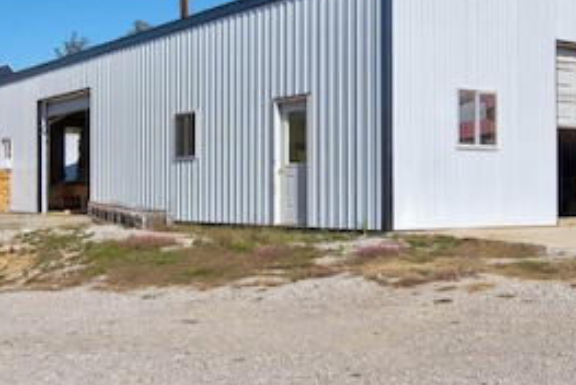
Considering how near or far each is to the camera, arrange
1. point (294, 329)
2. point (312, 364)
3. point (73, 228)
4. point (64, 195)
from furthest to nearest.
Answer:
point (64, 195) → point (73, 228) → point (294, 329) → point (312, 364)

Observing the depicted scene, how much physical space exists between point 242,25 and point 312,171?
3.76 metres

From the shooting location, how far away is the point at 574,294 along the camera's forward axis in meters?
8.96

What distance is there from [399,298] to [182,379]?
366cm

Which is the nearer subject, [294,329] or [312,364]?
[312,364]

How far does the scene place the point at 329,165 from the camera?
16.4 m

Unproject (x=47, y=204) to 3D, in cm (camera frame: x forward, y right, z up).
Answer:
(2773, -737, -37)

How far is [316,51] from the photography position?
1658cm

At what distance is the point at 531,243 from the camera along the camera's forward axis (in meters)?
13.2

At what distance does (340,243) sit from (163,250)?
2.90 m

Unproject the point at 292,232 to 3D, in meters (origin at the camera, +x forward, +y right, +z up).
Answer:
(16.32, 0.08, -0.73)

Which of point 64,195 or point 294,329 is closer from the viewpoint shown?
point 294,329

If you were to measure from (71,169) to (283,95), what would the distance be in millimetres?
16352

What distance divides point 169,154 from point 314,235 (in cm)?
647

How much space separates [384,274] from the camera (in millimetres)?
11020

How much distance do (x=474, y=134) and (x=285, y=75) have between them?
3.73 meters

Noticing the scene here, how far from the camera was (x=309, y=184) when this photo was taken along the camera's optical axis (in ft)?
55.0

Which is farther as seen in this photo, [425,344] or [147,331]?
[147,331]

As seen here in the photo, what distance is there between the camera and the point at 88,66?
991 inches

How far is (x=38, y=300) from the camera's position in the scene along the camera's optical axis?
11.4 meters

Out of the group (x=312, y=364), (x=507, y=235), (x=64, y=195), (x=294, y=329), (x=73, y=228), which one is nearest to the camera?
(x=312, y=364)

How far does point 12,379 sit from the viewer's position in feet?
21.3

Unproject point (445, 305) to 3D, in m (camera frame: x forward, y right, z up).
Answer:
(8.89, 1.55, -1.11)
